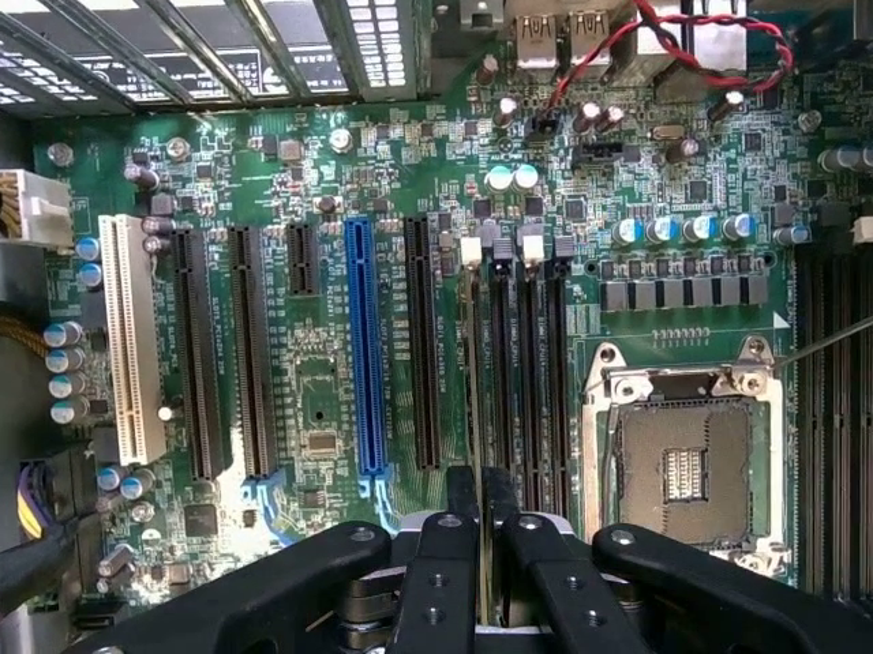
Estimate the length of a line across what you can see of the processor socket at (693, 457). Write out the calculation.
Physical size ≈ 7.9 cm
Opposite edges: (580, 461), (784, 454)
Size in the image = √((784 − 580)² + (461 − 454)²) = 204 px
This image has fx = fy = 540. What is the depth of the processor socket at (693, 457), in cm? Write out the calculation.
Distance from the camera = focal length × physical size / size in the image = 540 × 7.9 / 204 = 20.9 cm
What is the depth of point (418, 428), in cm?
19.5
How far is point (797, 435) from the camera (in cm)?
20.4
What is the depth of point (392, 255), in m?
0.20
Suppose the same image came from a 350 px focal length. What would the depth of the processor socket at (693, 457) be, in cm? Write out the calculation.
Distance from the camera = focal length × physical size / size in the image = 350 × 7.9 / 204 = 13.6 cm
